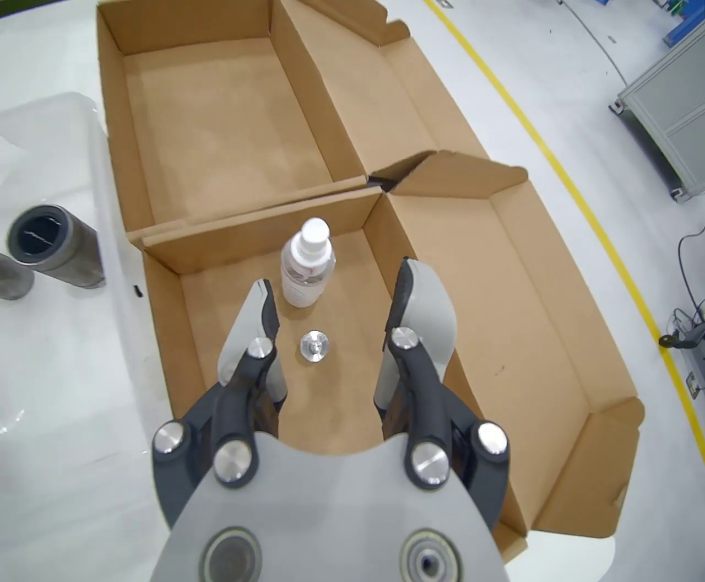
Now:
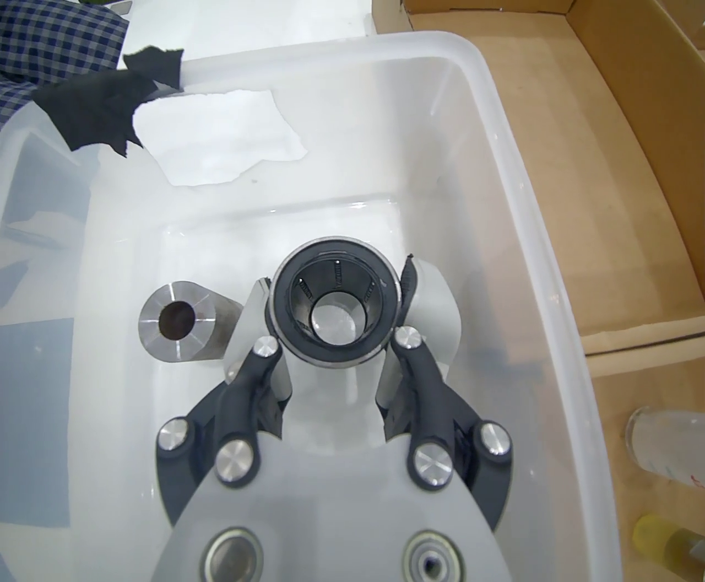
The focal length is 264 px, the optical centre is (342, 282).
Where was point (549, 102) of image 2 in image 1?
[243, 103]
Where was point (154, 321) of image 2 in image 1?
out of view
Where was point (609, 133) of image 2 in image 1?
[284, 117]
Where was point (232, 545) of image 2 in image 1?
on the gripper
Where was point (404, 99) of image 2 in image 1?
[73, 124]
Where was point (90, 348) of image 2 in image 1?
out of view
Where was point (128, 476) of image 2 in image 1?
out of view
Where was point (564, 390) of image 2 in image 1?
[101, 232]
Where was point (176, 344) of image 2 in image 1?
out of view
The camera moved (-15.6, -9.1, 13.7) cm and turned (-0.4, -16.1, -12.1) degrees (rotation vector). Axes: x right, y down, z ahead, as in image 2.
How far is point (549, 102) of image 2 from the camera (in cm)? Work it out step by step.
Same point in image 1: (243, 103)
Lens distortion: too large to triangulate
Depth ≈ 20.2 cm
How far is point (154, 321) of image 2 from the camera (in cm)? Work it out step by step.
Same point in image 1: out of view, so can't triangulate
Depth ≈ 12.1 cm
